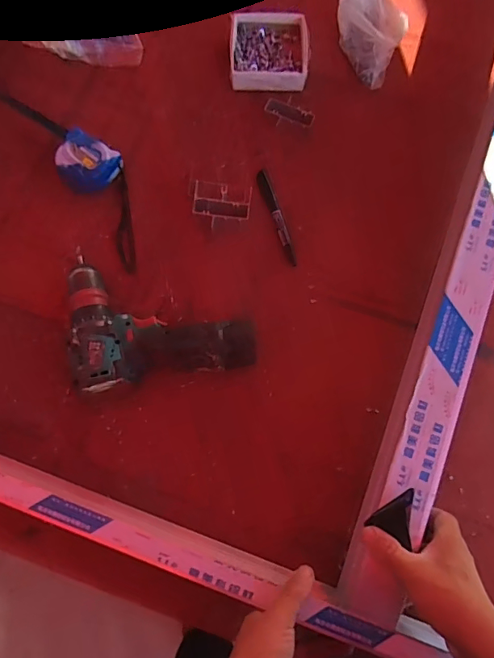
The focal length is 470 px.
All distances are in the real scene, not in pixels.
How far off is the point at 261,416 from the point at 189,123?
403 mm

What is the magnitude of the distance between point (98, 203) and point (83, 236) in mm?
48

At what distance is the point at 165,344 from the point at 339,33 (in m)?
0.51

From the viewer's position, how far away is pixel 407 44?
0.68 m

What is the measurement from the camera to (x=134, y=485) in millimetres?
512

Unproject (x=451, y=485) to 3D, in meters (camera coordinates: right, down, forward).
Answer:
(0.227, 0.173, 0.516)

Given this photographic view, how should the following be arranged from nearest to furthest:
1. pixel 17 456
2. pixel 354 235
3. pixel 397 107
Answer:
pixel 17 456, pixel 354 235, pixel 397 107

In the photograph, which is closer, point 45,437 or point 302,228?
point 45,437

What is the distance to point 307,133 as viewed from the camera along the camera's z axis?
62.7 centimetres

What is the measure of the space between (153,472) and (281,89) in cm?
52.2

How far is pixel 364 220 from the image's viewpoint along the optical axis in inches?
23.29

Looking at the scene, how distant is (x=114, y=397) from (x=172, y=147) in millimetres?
338

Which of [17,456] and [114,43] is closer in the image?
[17,456]

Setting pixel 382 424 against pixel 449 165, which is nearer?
pixel 382 424

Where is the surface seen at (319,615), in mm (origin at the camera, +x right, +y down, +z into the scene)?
(66, 261, 422)

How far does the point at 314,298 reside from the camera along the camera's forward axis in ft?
1.85

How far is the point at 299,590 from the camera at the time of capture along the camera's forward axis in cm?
40.6

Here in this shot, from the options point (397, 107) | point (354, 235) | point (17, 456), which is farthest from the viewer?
point (397, 107)

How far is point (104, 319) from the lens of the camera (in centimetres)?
51.7

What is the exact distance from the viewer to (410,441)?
17.85 inches

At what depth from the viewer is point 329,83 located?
0.66 m

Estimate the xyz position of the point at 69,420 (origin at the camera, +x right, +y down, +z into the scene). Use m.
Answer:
(-0.200, 0.104, 0.535)

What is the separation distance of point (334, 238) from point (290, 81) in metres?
0.23
